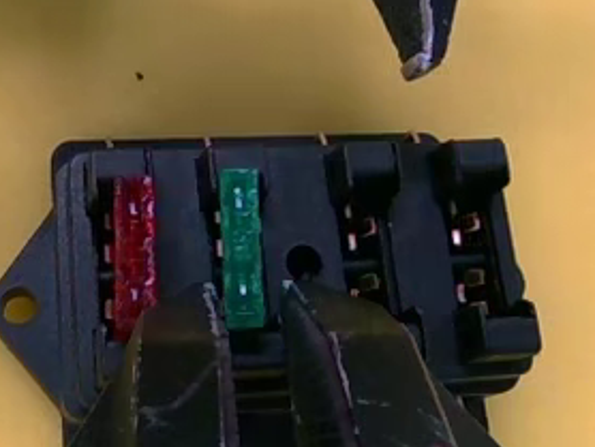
1. Quick sanity check: the point at (x=332, y=281) more than 70 mm out from the camera? Write 1 for yes and 0 for no.
1
2. which one is more distant the point at (x=163, y=420) or the point at (x=67, y=176)
point at (x=67, y=176)
3. The point at (x=433, y=298) is how far from the camera? Give it in mm. Digits only.
124
4. Could you estimate how far the point at (x=197, y=112) is from the camera? Give it in mm. Digits only.
142
